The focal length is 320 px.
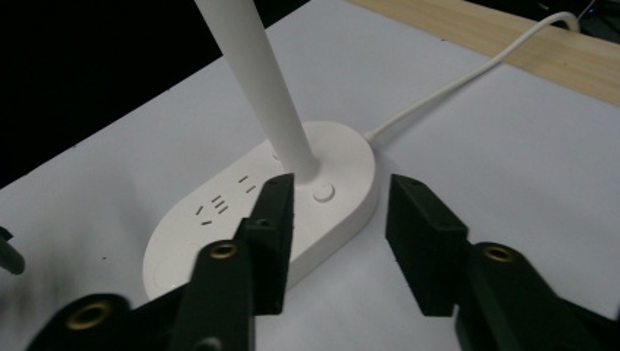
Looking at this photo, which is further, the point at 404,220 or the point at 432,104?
the point at 432,104

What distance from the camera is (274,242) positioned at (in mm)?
73

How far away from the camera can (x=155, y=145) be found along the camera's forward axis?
0.341m

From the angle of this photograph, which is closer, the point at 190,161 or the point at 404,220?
the point at 404,220

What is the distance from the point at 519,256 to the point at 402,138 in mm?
206

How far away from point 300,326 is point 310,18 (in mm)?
377

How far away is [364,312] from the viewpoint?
19.4 cm

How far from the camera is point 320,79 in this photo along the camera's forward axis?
34.0 cm

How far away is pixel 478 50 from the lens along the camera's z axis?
0.310m

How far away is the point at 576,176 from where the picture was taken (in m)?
0.211

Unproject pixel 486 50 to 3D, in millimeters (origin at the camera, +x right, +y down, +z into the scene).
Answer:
(173, -122, 309)

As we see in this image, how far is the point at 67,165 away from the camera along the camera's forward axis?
14.15 inches

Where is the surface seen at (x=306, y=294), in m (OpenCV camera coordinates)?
(-0.002, 0.079, 0.209)

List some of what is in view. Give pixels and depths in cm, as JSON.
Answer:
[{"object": "round button", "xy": [322, 192], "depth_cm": 21.2}]

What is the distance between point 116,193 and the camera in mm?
312

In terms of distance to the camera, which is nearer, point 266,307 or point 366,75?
point 266,307

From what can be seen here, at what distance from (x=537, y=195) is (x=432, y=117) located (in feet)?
0.324

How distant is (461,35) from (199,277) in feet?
1.191
